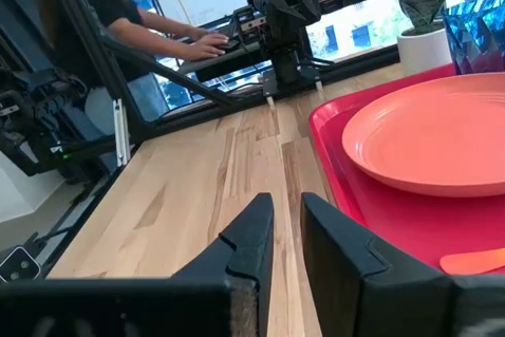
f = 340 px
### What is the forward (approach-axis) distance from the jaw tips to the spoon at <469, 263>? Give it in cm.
11.3 centimeters.

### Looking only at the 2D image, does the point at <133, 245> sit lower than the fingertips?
Yep.

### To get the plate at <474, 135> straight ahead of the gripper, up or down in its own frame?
Down.

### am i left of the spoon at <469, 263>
Yep.

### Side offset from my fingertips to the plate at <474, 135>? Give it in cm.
24.2 centimeters right.

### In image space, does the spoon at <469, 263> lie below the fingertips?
Yep.

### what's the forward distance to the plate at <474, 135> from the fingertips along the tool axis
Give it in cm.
27.9 centimeters.

